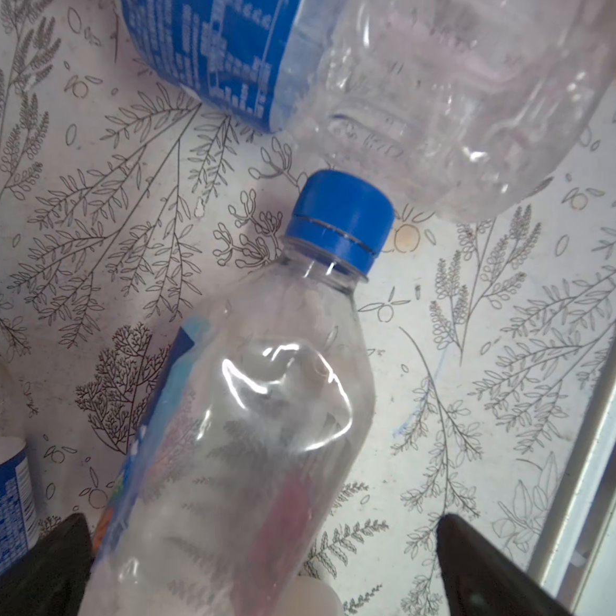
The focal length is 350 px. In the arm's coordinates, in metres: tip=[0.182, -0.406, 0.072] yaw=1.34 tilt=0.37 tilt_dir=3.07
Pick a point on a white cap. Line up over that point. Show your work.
White cap: pixel (311, 610)
Where the gripper would land: (272, 438)
Offset right in the picture ≈ 0.018 m
Offset up in the picture ≈ -0.063 m
Picture right, in the arm's axes = (cos(yaw), sin(yaw)) = (cos(1.34), sin(1.34)) = (0.229, 0.973)
Picture up, in the arm's axes = (-sin(yaw), cos(yaw)) = (-0.973, 0.229)
Move = offset right × picture right + offset up × picture up = 0.018 × (0.229, 0.973) + (-0.063) × (-0.973, 0.229) = (0.065, 0.003) m
Target = tip + move = (0.182, -0.406) + (0.065, 0.003) = (0.247, -0.403) m
Distance to move = √(0.065² + 0.003²) = 0.065 m
Lined up before the move (within 0.02 m)? 0.065 ≥ 0.02, so no
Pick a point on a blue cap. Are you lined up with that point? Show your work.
Blue cap: pixel (343, 214)
Where the gripper would land: (272, 438)
Offset right in the picture ≈ 0.022 m
Offset up in the picture ≈ 0.081 m
Picture right, in the arm's axes = (cos(yaw), sin(yaw)) = (cos(1.34), sin(1.34)) = (0.229, 0.973)
Picture up, in the arm's axes = (-sin(yaw), cos(yaw)) = (-0.973, 0.229)
Move = offset right × picture right + offset up × picture up = 0.022 × (0.229, 0.973) + 0.081 × (-0.973, 0.229) = (-0.074, 0.040) m
Target = tip + move = (0.182, -0.406) + (-0.074, 0.040) = (0.108, -0.366) m
Distance to move = √((-0.074)² + 0.040²) = 0.084 m
Lined up (within 0.02 m)? 0.084 ≥ 0.02, so no
